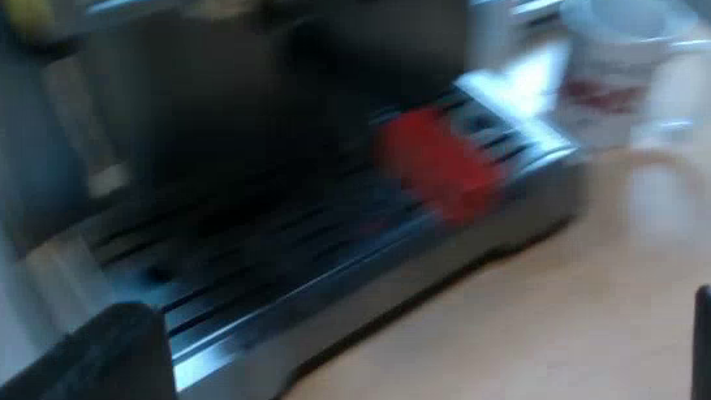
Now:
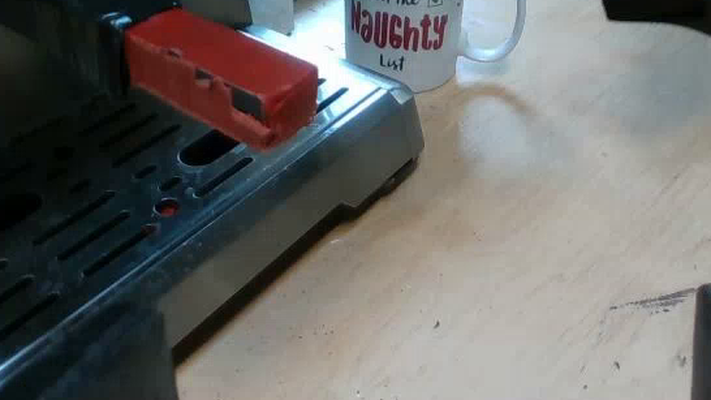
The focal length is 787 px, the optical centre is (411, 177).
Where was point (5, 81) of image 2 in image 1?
[278, 102]
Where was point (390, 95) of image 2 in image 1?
[569, 157]
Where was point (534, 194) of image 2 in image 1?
[684, 265]
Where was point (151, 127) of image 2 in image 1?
[373, 151]
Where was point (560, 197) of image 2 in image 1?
[708, 273]
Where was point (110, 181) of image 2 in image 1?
[337, 191]
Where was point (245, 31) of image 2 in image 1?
[460, 78]
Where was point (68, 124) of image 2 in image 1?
[314, 138]
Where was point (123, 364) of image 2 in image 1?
on the gripper
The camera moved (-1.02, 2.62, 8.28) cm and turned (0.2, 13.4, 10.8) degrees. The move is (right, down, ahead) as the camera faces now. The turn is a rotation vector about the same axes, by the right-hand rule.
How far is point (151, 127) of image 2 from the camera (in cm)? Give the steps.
Match in image 1: (373, 151)
Lens distortion: small
Without the rotation = (373, 151) rotated by (-0.2, -13.4, -10.8) degrees = (180, 178)
Shift in y = 178 - 127 = 51 px
Pixels from centre = 178 - 177 = 1 px
Depth = (focal length · move down - pixels from centre · move ahead) / shift = (787 · 2.62 - 1 · 8.28) / 51 = (2061.94 - 8.28) / 51 = 2053.66 / 51 = 40.3 cm
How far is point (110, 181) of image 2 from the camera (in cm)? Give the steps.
Match in image 1: (337, 191)
Lens distortion: small
Without the rotation = (337, 191) rotated by (-0.2, -13.4, -10.8) degrees = (149, 227)
Shift in y = 227 - 181 = 46 px
Pixels from centre = 227 - 177 = 50 px
Depth = (focal length · move down - pixels from centre · move ahead) / shift = (787 · 2.62 - 50 · 8.28) / 46 = (2061.94 - 414) / 46 = 1647.94 / 46 = 35.8 cm
